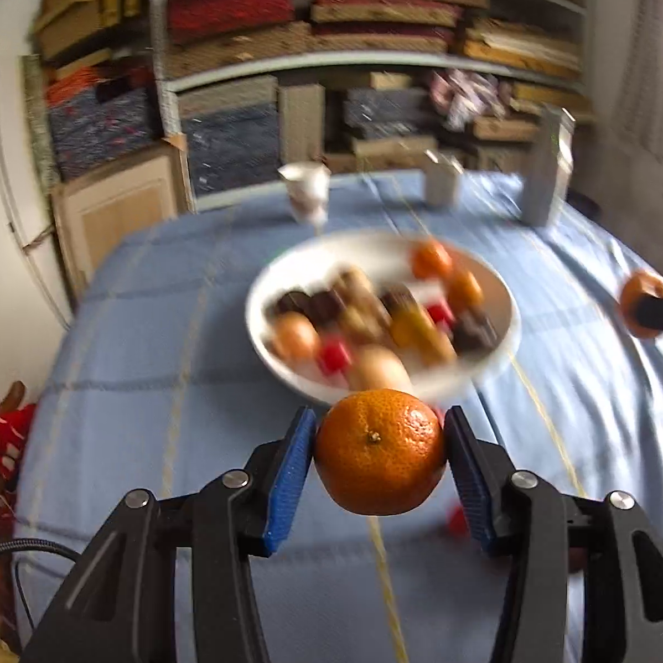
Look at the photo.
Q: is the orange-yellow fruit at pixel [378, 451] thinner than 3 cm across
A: nope
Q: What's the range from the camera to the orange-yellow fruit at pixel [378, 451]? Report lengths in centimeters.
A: 9.7 cm
